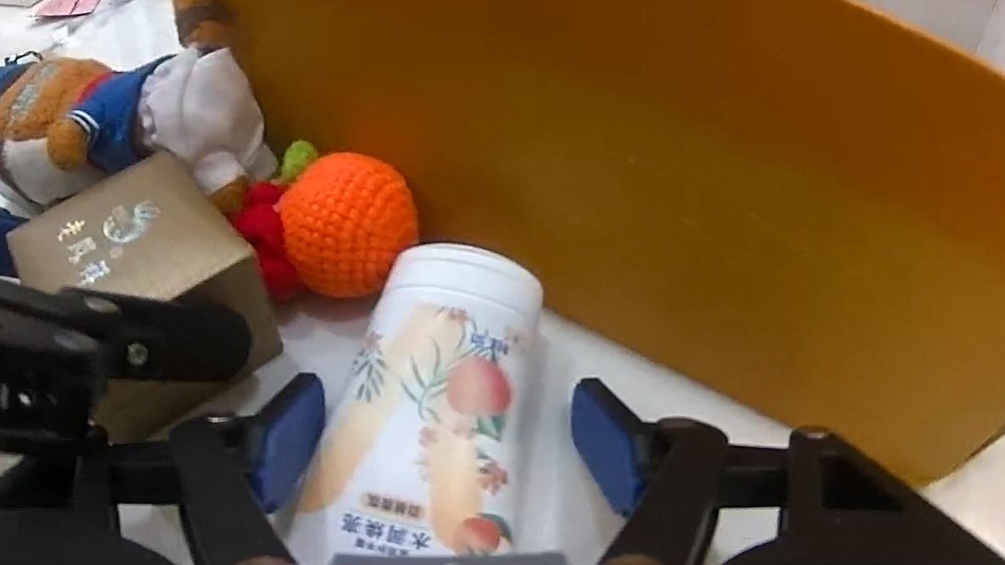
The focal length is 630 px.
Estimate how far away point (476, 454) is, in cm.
11.8
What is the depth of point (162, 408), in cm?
14.8
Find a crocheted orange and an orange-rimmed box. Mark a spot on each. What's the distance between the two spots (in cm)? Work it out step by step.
Crocheted orange: at (350, 218), depth ≈ 16.8 cm
Orange-rimmed box: at (778, 130), depth ≈ 11.2 cm
Gap across the image ≈ 9.4 cm
Depth gap = 16.8 - 11.2 = 5.6 cm
Straight-line distance = √(gap across the image² + depth gap²) = √(9.4² + 5.6²) = 10.9 cm
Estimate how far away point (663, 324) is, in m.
0.163
